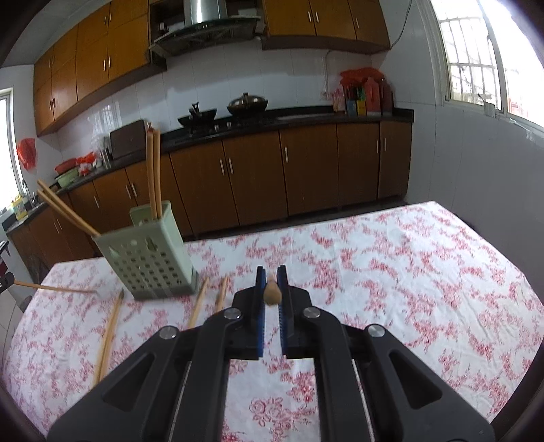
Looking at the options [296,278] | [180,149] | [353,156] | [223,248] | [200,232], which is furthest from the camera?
[200,232]

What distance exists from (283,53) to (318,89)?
47.7cm

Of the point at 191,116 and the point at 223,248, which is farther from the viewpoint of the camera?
the point at 191,116

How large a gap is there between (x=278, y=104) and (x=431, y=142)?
1.350 m

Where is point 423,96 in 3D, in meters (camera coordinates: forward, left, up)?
(1.079, -1.185, 0.978)

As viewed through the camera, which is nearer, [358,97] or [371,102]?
[371,102]

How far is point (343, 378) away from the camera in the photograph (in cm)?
4.6

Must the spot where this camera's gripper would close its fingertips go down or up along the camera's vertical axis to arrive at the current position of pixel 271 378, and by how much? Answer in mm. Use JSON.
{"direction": "down", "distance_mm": 136}

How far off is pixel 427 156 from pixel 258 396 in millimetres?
1824

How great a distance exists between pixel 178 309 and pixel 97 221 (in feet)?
5.705

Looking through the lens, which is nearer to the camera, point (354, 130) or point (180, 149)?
point (180, 149)

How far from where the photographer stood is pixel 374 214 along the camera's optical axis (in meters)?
0.454

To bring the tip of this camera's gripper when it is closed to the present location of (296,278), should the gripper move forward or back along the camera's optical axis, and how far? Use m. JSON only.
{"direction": "forward", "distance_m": 0.187}

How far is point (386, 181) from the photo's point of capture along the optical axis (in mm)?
1561

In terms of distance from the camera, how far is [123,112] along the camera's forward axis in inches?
56.53

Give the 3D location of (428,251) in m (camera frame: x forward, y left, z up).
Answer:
(0.313, -0.299, -0.056)

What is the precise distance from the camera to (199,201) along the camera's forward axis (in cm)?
143.5

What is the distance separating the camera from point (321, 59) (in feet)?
4.857

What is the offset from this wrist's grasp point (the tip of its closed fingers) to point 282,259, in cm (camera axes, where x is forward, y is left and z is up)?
(23.0, -1.8, -3.0)

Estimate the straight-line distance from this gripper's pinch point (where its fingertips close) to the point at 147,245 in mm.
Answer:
205

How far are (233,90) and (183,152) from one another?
2.615ft

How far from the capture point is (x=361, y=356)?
6.2 cm

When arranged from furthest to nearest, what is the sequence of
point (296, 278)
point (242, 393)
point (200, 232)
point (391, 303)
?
point (200, 232) > point (296, 278) > point (391, 303) > point (242, 393)

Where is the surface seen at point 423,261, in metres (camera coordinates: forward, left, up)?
(0.295, -0.270, -0.070)

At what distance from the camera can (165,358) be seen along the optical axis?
0.173 ft

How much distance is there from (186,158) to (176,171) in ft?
0.370

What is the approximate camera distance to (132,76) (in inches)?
43.85
